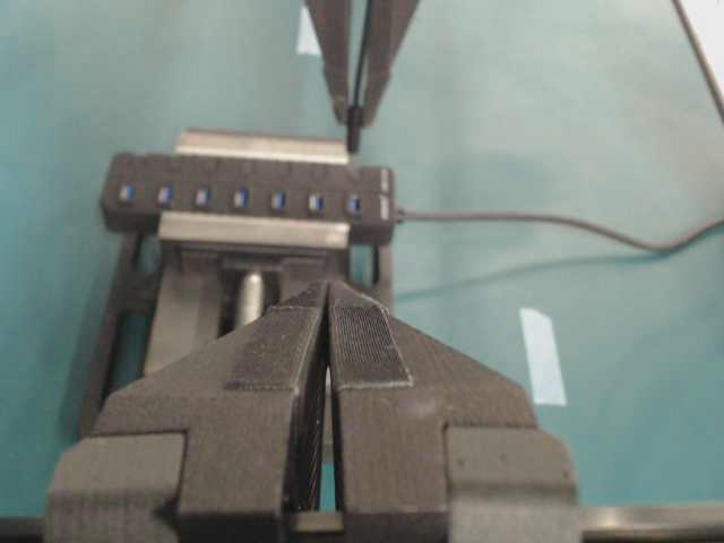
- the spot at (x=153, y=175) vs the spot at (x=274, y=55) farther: The spot at (x=274, y=55).
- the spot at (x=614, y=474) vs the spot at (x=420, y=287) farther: The spot at (x=420, y=287).
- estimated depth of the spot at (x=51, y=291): 40.4cm.
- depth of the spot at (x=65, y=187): 44.9cm.
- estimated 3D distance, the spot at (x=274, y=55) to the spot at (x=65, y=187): 18.7cm.
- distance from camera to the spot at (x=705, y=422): 39.3cm.
